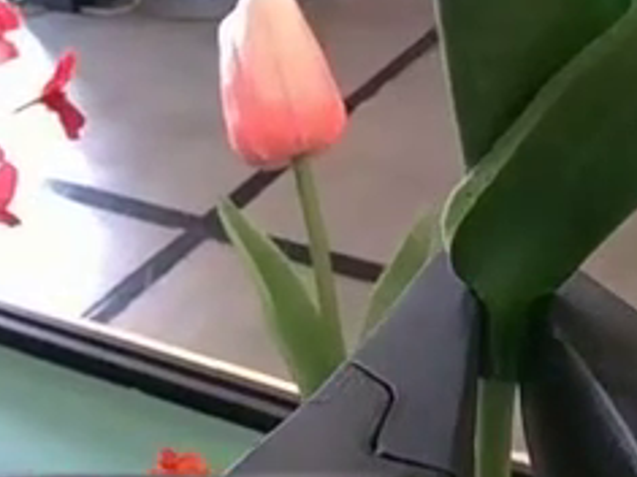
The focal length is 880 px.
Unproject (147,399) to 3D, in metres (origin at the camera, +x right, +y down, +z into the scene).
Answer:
(-0.099, 0.094, 0.553)

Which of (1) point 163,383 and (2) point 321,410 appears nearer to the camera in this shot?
(2) point 321,410

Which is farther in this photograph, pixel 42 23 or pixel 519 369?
pixel 42 23

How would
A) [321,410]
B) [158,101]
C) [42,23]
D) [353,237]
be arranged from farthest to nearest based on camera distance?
[42,23] → [158,101] → [353,237] → [321,410]

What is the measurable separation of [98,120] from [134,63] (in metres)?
0.428

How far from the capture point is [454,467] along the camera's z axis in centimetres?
6.2

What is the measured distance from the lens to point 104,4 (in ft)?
12.013

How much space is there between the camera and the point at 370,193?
2.308 m

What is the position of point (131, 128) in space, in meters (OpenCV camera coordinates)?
(-0.555, -0.338, 2.733)

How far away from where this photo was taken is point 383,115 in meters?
2.659

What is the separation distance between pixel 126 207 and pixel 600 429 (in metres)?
2.358

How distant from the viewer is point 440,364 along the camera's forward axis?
0.246 ft

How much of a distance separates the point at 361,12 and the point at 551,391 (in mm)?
3402

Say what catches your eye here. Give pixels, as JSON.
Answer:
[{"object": "thin green tulip stem", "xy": [497, 437]}]

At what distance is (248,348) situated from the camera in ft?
6.156

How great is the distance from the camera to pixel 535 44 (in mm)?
88

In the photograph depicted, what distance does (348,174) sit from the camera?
2.398 meters

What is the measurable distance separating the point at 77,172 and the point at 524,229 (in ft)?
8.362
